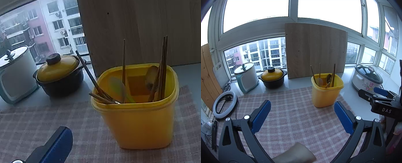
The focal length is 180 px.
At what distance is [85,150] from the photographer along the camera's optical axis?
0.38m

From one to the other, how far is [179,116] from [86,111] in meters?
0.25

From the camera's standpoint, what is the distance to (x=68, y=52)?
2.491ft

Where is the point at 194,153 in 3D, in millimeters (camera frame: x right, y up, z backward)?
(174, -144, -289)

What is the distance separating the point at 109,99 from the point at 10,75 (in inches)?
17.19

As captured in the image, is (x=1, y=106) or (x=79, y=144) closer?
(x=79, y=144)

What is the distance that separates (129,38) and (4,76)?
1.471ft

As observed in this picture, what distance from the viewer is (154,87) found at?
0.32 metres

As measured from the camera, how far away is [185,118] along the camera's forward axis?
1.191 ft

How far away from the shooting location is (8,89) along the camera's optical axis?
0.58 m

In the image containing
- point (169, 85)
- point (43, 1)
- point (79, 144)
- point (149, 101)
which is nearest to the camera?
point (169, 85)

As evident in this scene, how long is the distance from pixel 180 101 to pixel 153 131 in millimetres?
168

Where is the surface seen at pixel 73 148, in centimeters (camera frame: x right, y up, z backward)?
(-7.0, -15.6, -39.2)

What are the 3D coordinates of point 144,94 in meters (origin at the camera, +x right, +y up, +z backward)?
(0.092, -0.027, -0.366)

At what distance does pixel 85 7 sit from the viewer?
51.6 cm

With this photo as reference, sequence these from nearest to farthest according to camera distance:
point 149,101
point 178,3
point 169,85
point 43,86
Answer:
point 169,85, point 149,101, point 178,3, point 43,86

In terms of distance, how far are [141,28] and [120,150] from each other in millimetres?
357

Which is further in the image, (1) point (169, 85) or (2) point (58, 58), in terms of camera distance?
(2) point (58, 58)

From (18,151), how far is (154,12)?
1.823 ft

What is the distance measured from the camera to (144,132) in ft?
0.96

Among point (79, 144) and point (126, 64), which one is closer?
point (79, 144)

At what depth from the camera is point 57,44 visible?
2.450 feet

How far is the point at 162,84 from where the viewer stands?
0.31 meters
